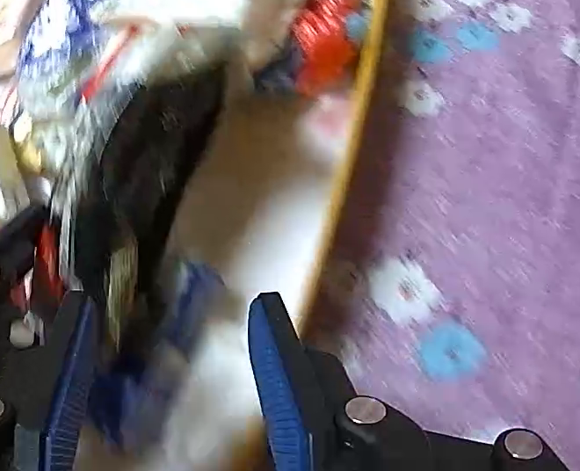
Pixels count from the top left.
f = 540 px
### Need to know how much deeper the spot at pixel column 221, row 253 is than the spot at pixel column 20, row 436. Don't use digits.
Six inches

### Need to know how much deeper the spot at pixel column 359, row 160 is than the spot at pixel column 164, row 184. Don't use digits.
Two inches

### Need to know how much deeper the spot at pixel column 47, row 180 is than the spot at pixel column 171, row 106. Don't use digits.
Two inches

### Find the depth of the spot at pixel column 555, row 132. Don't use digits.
Nine inches

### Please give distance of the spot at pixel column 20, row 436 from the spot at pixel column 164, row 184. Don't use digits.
Five inches

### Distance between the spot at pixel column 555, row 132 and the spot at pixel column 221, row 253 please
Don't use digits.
Six inches

